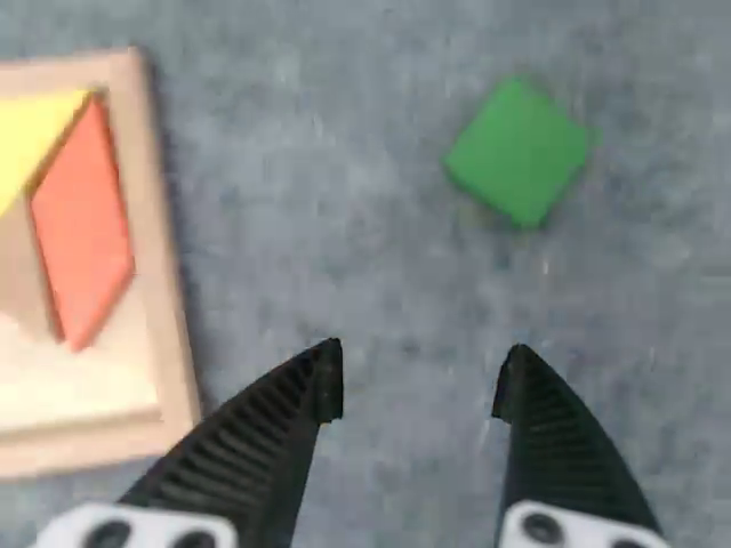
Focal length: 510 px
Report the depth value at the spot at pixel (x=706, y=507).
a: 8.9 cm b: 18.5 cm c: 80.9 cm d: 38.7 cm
b: 18.5 cm
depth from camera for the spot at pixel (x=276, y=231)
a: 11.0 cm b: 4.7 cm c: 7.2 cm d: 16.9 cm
d: 16.9 cm
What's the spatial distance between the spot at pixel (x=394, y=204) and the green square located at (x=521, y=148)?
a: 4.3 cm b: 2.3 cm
a: 4.3 cm
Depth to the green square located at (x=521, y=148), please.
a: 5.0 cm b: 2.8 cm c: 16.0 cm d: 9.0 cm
c: 16.0 cm
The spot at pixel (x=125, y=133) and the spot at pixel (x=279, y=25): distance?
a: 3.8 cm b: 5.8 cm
b: 5.8 cm
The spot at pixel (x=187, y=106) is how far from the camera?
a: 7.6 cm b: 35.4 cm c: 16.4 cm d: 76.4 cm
c: 16.4 cm
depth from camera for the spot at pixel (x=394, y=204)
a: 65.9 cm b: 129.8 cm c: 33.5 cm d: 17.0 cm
d: 17.0 cm
